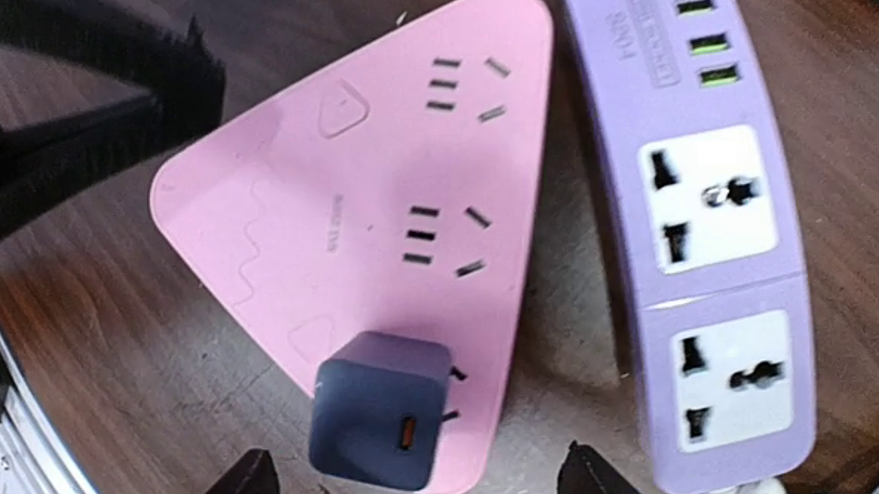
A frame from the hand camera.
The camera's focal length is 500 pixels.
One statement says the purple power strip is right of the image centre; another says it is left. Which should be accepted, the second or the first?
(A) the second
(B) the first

(B)

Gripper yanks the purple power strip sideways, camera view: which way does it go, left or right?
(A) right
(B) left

(B)

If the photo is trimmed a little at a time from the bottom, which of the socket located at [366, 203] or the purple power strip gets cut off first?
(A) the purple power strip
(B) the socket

(B)

